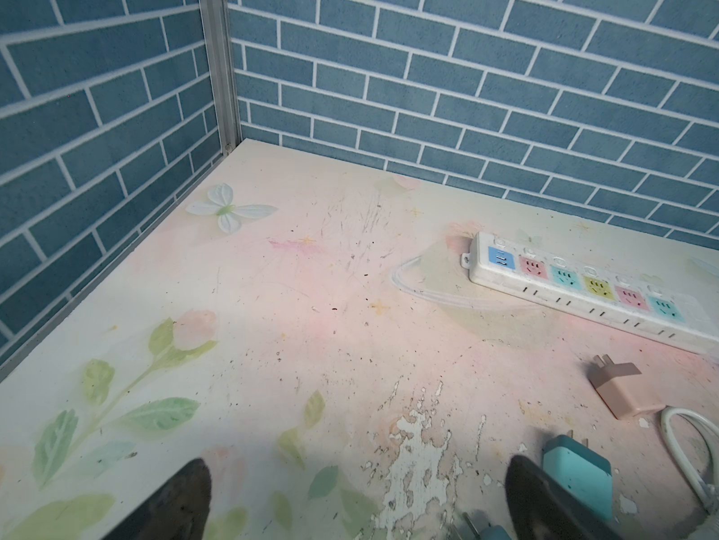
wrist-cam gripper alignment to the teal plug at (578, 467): 171 millimeters right, then 132 millimeters down
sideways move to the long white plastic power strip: 277 millimeters right
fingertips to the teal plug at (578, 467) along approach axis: 87 millimeters
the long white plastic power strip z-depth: 373 millimeters
